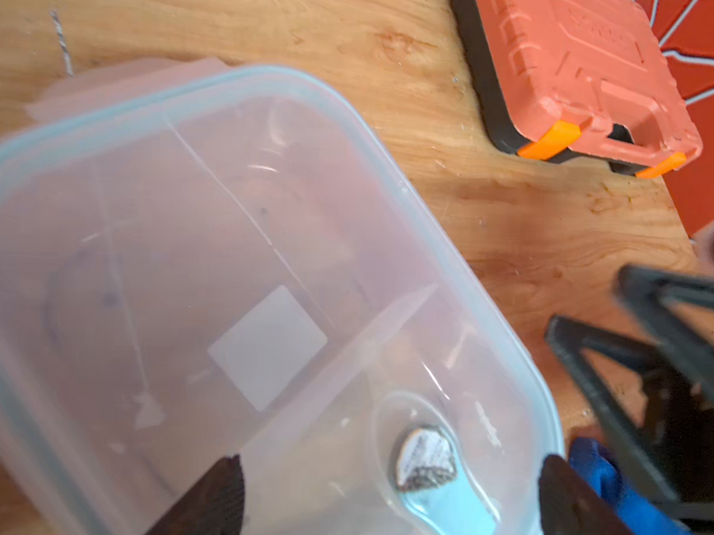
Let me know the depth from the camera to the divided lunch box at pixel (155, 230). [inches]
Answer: 7.0 inches.
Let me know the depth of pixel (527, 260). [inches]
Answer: 11.3 inches.
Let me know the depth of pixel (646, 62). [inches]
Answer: 14.6 inches.
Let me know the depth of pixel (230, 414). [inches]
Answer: 6.7 inches.
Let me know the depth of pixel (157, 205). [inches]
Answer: 7.1 inches.
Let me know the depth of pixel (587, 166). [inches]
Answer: 14.5 inches.
